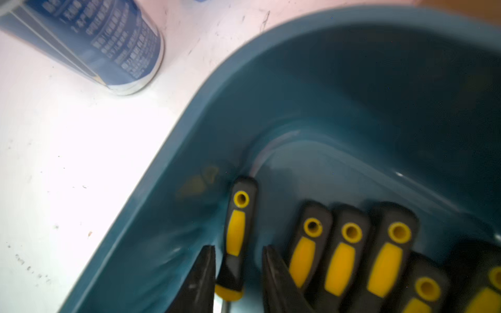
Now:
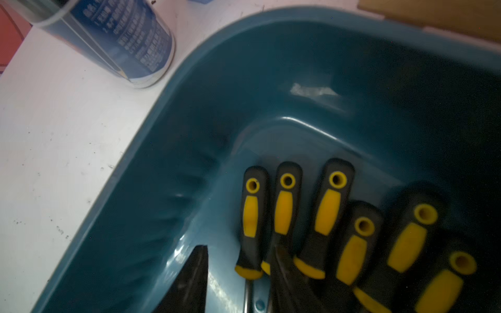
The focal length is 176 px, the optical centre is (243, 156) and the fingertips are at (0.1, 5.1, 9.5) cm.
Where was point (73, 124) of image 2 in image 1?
[38, 132]
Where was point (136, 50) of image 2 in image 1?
[116, 54]
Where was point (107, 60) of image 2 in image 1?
[78, 64]
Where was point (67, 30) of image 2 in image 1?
[20, 25]
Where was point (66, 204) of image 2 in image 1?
[28, 228]
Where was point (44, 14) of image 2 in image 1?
out of view
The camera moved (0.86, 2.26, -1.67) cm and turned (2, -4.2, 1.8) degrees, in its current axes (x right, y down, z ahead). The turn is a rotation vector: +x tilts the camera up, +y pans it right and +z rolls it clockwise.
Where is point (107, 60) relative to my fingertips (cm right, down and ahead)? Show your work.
Match in image 1: (78, 64)
Lens distortion: small, but non-square pixels can throw off triangulation
Depth ~ 13.8 cm
Right of the camera ~ -10.7 cm
Down from the camera ~ -7.0 cm
From the fingertips = (right, down, depth) - fingertips = (-10.7, -7.0, 13.8) - (0.1, 5.1, 9.5) = (-10.8, -12.1, 4.3) cm
Is that point where the fingertips would close? no
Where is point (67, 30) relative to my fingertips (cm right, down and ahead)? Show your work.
Match in image 1: (20, 25)
Lens distortion: small
Corrected for the turn = (20, 25) rotated by (-2, 4.2, -1.8) degrees = (52, 51)
Shift in y = 51 - 30 = 21 px
Pixels from centre = 51 - 156 = -105 px
Depth = (focal length * move down - pixels from centre * move ahead) / shift = (176 * 2.26 - (-105) * (-1.67)) / 21 = (397.76 - 175.35) / 21 = 222.41 / 21 = 10.6 cm
Right of the camera ~ -10.7 cm
Down from the camera ~ -7.2 cm
From the fingertips = (right, down, depth) - fingertips = (-10.7, -7.2, 10.6) - (0.1, 5.1, 9.5) = (-10.8, -12.3, 1.1) cm
Is that point where the fingertips would close? no
